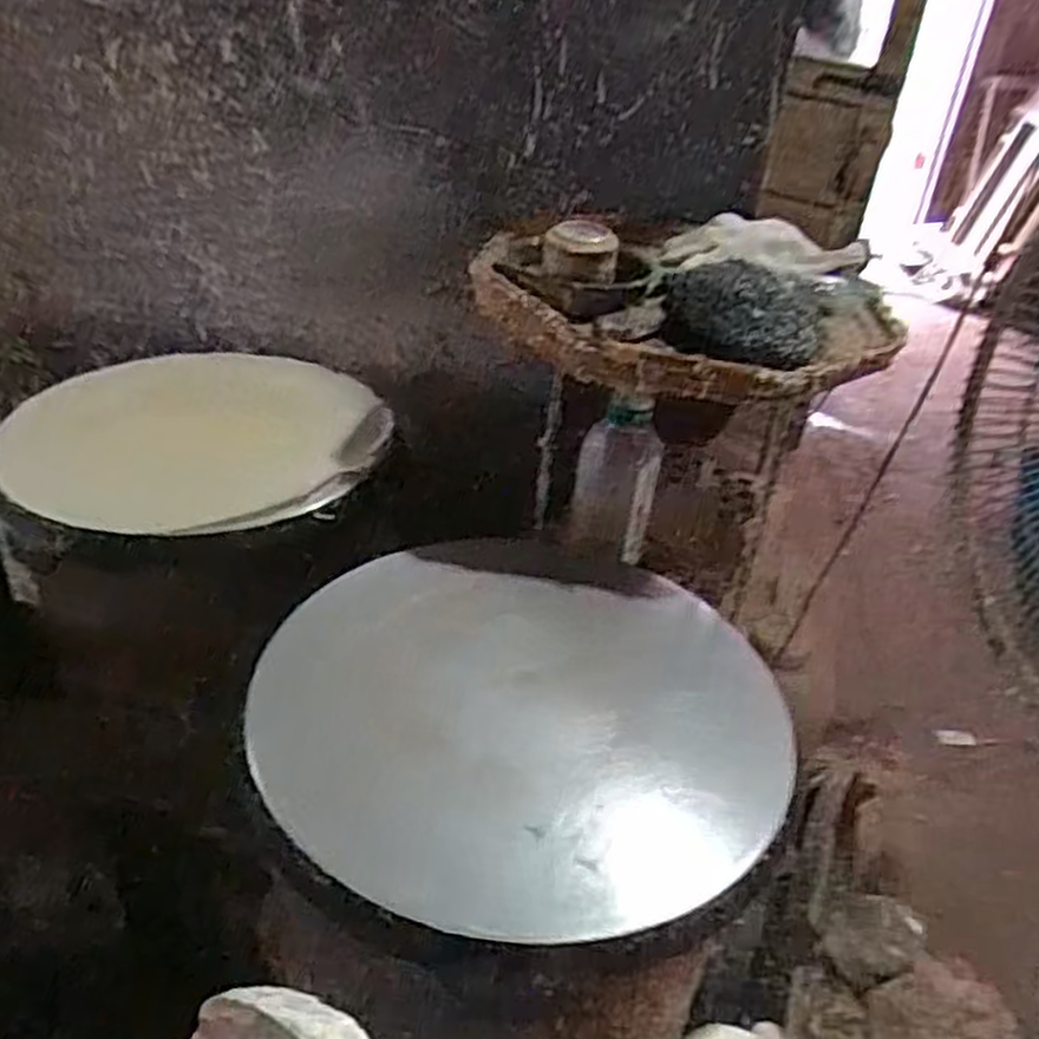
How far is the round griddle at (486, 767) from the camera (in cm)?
64.8
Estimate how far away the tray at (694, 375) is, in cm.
85.2
